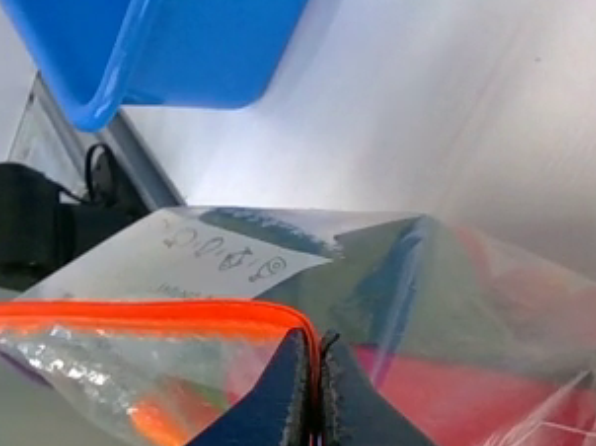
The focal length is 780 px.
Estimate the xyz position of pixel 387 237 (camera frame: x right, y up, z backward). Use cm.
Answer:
(2.9, -0.5, -24.8)

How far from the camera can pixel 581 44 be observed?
14.09 inches

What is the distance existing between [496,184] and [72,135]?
0.515 meters

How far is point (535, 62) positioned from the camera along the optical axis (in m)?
0.376

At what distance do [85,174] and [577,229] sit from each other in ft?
1.581

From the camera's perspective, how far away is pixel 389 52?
0.455 m

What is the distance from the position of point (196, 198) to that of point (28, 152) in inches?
13.86

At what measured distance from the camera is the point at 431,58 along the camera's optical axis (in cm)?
42.9

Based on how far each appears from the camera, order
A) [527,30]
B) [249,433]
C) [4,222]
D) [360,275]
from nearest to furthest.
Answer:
[249,433] < [360,275] < [527,30] < [4,222]

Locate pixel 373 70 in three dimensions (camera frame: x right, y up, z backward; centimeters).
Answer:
(4.5, 9.1, -46.4)

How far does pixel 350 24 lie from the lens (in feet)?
1.586

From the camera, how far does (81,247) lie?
0.610 metres

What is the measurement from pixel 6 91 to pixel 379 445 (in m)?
0.871

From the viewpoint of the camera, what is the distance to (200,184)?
60.1 cm

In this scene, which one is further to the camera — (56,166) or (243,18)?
(56,166)

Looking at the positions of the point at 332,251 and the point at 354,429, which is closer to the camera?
the point at 354,429

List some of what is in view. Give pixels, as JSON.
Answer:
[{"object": "zipper", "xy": [113, 314]}]

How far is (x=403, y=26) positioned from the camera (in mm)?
448
